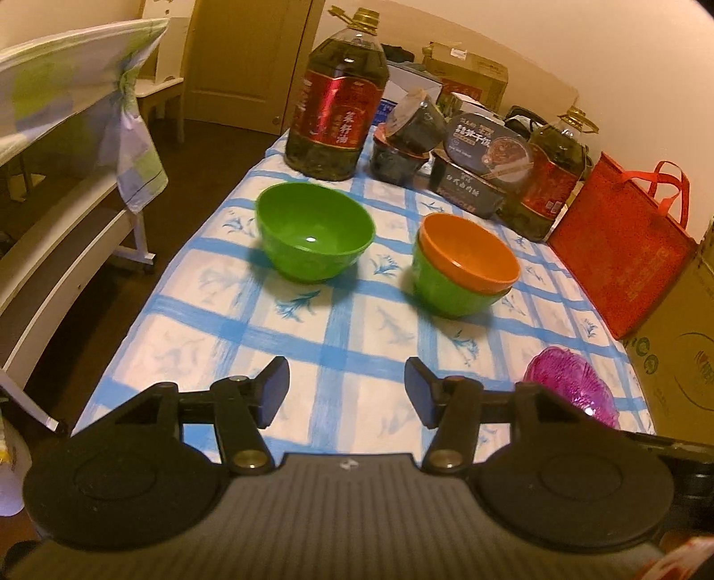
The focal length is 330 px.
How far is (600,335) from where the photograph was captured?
21.05 inches

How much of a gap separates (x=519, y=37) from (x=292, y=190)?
1837 mm

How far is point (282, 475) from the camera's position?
0.181 ft

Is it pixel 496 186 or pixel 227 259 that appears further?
pixel 496 186

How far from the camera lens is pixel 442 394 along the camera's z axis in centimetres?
10.1

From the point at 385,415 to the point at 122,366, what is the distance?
0.892 ft

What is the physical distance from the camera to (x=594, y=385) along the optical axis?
1.213 feet

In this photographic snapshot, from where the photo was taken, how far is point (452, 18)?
1309 mm

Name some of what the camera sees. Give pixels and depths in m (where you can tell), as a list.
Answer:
- cardboard box [683, 357]
- clear magenta bowl [571, 386]
- red tote bag [620, 250]: 0.549 m
- lone green bowl [315, 232]: 0.465 m
- blue-checked tablecloth [348, 339]: 0.379 m
- orange bowl [469, 252]: 0.487 m

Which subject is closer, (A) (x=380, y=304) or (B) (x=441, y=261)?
(B) (x=441, y=261)

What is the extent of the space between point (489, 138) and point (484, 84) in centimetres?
105.4

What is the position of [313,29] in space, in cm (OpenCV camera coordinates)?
(-19.5, -142.5, 147.4)

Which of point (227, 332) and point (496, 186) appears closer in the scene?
point (227, 332)

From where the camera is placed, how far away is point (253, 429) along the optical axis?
71 mm

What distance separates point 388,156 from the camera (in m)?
0.671

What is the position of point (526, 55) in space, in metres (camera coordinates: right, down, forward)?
(1.010, -1.288, 1.354)

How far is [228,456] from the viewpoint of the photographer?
60 mm
